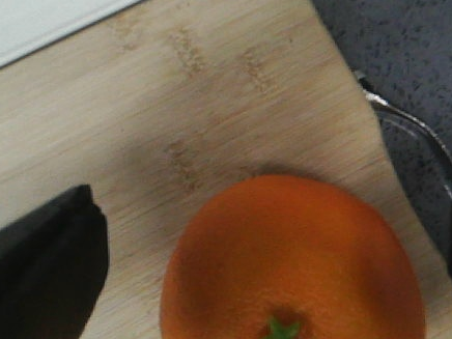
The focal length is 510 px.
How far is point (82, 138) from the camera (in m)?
0.179
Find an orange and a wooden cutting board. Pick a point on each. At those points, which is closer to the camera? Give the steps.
Orange: pixel (291, 293), depth ≈ 12.2 cm
Wooden cutting board: pixel (218, 83), depth ≈ 18.3 cm
Compare the depths: 12.2 < 18.3
Closer: orange
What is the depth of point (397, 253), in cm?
14.5
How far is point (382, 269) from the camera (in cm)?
13.3
